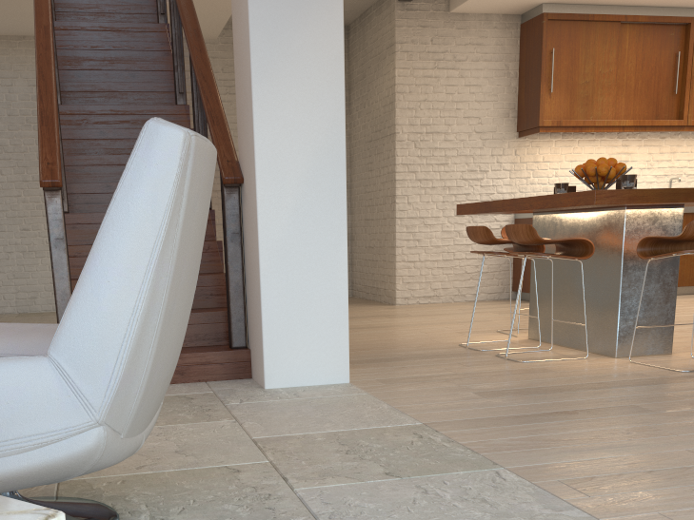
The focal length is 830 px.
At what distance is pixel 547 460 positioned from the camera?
2698 mm

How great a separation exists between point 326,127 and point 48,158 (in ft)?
4.55

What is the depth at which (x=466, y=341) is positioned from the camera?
5798 mm

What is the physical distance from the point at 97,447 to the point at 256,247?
97.4 inches

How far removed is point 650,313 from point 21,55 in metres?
7.17

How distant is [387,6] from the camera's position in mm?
9007

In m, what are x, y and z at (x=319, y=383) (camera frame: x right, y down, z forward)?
(-0.14, 0.62, 4.21)

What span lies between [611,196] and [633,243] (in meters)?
0.56

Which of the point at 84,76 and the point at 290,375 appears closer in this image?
the point at 290,375

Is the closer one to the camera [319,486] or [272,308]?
[319,486]

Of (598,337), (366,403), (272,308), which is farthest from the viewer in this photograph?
(598,337)

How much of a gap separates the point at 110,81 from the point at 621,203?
399 cm

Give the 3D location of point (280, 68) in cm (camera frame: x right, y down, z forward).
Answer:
(-31, -86, 413)

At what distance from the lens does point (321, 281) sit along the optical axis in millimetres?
4204

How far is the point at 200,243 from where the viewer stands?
212 centimetres

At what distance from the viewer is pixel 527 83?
355 inches

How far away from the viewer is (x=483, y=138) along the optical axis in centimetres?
912

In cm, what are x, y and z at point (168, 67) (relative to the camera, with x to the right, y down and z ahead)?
(-137, -143, 678)

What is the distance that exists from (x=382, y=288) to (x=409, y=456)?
654 cm

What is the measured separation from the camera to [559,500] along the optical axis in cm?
228

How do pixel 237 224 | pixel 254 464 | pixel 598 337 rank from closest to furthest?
pixel 254 464, pixel 237 224, pixel 598 337

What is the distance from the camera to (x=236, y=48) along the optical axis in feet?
14.5

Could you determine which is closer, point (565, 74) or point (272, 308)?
point (272, 308)
